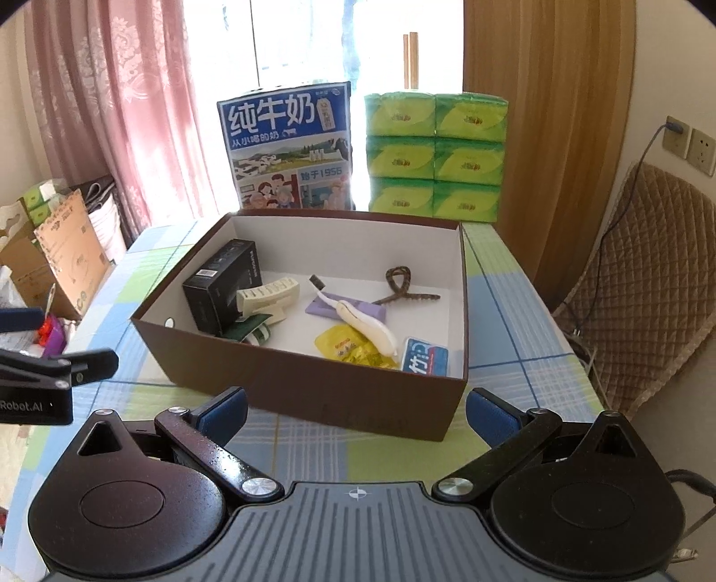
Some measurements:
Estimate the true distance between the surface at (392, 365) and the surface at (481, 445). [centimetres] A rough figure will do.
They're about 13 centimetres apart.
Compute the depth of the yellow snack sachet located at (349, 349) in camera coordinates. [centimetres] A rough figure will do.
About 37 centimetres.
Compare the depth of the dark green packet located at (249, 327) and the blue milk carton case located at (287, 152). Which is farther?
It's the blue milk carton case.
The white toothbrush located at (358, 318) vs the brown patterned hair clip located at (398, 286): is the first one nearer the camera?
yes
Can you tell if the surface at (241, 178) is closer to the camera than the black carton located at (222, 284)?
no
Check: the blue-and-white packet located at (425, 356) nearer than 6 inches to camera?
no
